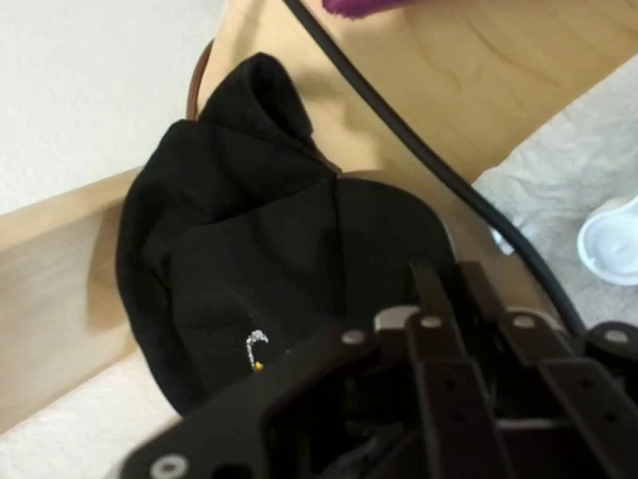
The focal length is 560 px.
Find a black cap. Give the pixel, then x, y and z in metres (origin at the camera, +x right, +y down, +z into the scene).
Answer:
(261, 252), at (-0.022, 0.005, 0.218)

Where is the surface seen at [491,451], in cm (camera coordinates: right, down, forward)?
(2.4, 3.0, 7.8)

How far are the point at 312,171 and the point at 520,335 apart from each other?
129 mm

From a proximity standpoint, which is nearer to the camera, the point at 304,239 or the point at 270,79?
the point at 304,239

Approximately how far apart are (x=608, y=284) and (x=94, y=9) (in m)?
0.790

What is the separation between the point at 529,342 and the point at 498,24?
135mm

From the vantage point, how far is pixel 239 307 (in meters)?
0.217

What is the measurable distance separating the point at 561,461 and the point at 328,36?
21.4cm

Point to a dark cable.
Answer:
[417,149]

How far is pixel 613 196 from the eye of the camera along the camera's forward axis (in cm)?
20.1

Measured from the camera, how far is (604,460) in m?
0.078

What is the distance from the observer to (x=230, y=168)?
0.791ft

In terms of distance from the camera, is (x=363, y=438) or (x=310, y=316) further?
(x=310, y=316)

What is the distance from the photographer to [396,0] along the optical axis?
0.728 ft

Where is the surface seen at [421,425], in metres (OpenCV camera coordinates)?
(0.016, 0.030, 0.088)

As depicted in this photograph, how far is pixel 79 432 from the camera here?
1.519 feet

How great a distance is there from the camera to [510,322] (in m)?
0.130

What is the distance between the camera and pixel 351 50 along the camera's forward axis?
0.250 meters

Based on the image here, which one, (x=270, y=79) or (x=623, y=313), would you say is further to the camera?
(x=270, y=79)
